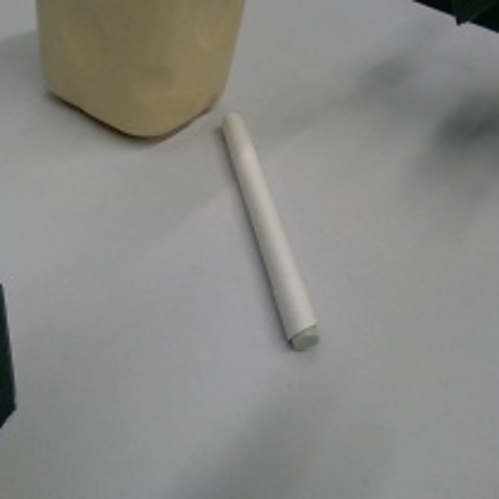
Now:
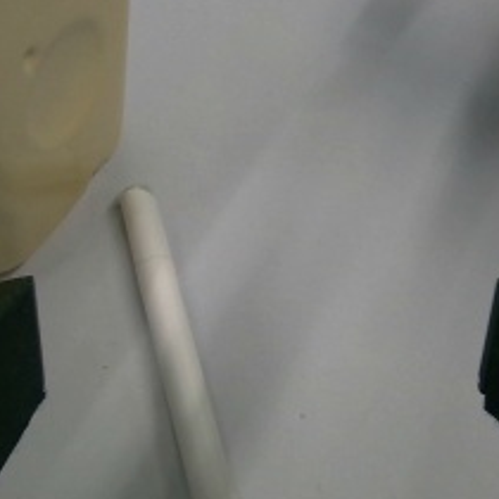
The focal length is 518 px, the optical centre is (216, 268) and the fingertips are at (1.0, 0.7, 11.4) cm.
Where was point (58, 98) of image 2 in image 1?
[212, 14]
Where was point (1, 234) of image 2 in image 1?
[162, 93]
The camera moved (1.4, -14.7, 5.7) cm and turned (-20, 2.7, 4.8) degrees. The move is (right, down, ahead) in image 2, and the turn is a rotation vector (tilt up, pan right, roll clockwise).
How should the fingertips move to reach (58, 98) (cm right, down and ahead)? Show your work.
In image 1: (212, 14)
Lens distortion: small
Without the rotation = (212, 14) rotated by (20, -2.7, -4.8) degrees = (146, -269)
Parallax in y = -269 - 98 = -367 px
Pixels from centre = -269 - 268 = -537 px
Depth = (focal length · move down - pixels from centre · move ahead) / parallax = (518 · (-14.7) - (-537) · 5.7) / (-367) = (-7614.6 - (-3060.9)) / (-367) = -4553.7 / (-367) = 12.4 cm
Right of the camera = (x - centre x) · depth / focal length = (58 - 216) · 12.4 / 518 = -3.8 cm
Down from the camera = (y - centre y) · depth / focal length = (98 - 268) · 12.4 / 518 = -4.1 cm
Offset = (right, down, depth) - fingertips = (-3.8, -4.1, 12.4) - (1.0, 0.7, 11.4) = (-4.8, -4.8, 1.0) cm
Between the fingers? no
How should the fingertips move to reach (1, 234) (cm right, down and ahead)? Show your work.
In image 1: (162, 93)
Lens distortion: small
Without the rotation = (162, 93) rotated by (20, -2.7, -4.8) degrees = (96, -141)
Parallax in y = -141 - 234 = -375 px
Pixels from centre = -141 - 268 = -409 px
Depth = (focal length · move down - pixels from centre · move ahead) / parallax = (518 · (-14.7) - (-409) · 5.7) / (-375) = (-7614.6 - (-2331.3)) / (-375) = -5283.3 / (-375) = 14.1 cm
Right of the camera = (x - centre x) · depth / focal length = (1 - 216) · 14.1 / 518 = -5.9 cm
Down from the camera = (y - centre y) · depth / focal length = (234 - 268) · 14.1 / 518 = -0.9 cm
Offset = (right, down, depth) - fingertips = (-5.9, -0.9, 14.1) - (1.0, 0.7, 11.4) = (-6.9, -1.6, 2.7) cm
Between the fingers? no
